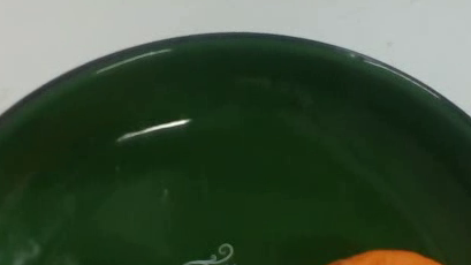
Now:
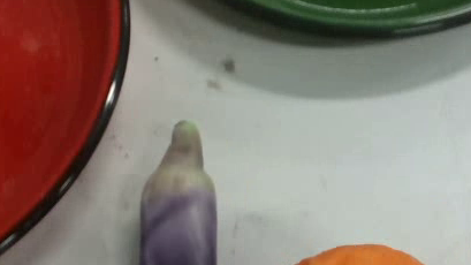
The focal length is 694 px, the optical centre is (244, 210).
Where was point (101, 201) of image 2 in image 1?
out of view
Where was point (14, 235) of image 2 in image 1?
out of view
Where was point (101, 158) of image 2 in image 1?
out of view
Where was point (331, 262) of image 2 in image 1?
moved
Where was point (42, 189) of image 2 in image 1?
out of view
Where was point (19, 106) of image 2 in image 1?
out of view
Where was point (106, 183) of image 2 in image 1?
out of view
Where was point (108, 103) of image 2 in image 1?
out of view
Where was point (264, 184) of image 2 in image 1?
out of view
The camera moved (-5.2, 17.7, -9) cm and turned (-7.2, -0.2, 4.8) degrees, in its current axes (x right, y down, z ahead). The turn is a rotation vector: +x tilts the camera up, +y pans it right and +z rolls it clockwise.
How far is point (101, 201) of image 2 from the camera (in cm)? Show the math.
Same point in image 1: out of view, so can't triangulate
Estimated depth ≈ 28.9 cm
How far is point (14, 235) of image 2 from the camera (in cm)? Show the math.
Same point in image 1: out of view, so can't triangulate
Estimated depth ≈ 25.0 cm
